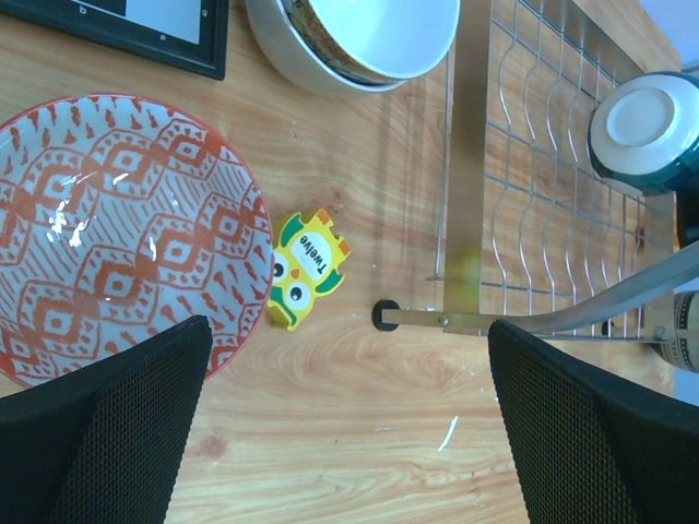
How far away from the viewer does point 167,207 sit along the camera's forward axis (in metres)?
0.223

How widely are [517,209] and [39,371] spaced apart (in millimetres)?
419

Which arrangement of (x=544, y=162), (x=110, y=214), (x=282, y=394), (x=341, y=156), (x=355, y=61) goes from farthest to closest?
(x=544, y=162) → (x=341, y=156) → (x=282, y=394) → (x=355, y=61) → (x=110, y=214)

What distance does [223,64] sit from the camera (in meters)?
0.253

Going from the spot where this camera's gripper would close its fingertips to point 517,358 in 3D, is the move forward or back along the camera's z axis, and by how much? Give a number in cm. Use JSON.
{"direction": "back", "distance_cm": 2.6}

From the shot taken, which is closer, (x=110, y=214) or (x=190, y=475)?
(x=110, y=214)

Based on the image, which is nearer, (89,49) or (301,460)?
(89,49)

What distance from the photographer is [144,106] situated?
0.587 ft

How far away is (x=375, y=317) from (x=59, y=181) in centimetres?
21.5

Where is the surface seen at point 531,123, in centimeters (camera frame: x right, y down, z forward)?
(18.8, -14.3, 48.8)

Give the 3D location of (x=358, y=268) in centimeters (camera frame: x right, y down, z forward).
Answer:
(0.7, 0.4, 33.5)

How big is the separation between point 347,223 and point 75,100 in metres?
0.195

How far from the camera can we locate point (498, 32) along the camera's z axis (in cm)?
45.6

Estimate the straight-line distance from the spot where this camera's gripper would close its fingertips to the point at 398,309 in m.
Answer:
0.206

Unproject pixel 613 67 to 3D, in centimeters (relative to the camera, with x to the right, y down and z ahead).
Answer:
(26.5, -19.6, 47.1)

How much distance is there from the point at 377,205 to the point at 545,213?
24.1cm

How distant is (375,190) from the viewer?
1.143 ft

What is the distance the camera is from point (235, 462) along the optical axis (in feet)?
0.890

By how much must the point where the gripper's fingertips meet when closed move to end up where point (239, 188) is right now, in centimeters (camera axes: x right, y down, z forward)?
(-4.8, -5.3, 6.0)

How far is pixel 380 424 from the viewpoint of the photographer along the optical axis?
0.343 metres

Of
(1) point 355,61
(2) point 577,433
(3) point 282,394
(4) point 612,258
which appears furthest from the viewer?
(4) point 612,258

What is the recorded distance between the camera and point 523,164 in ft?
1.560

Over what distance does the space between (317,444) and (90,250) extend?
0.186 metres

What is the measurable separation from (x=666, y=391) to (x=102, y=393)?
836 mm

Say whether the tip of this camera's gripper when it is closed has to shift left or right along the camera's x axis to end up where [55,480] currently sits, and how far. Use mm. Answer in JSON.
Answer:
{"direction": "left", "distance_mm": 45}

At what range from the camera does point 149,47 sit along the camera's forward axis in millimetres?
229

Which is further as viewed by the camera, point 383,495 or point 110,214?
point 383,495
